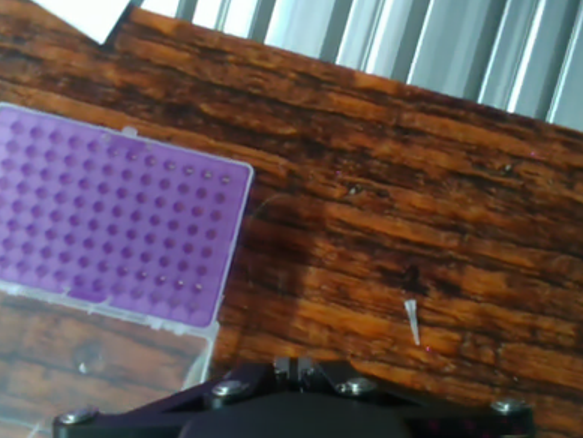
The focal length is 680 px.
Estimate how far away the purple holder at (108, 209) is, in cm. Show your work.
True size ≈ 8.0 cm
Edge pixels: (84, 300), (125, 134)
Apparent size = √((125 - 84)² + (300 - 134)²) = 171 px
Distance from the camera = focal length · true size / apparent size = 680 · 8.0 / 171 = 31.8 cm
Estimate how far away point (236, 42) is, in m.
0.36
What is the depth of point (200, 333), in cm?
32.2
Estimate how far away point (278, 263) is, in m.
0.36
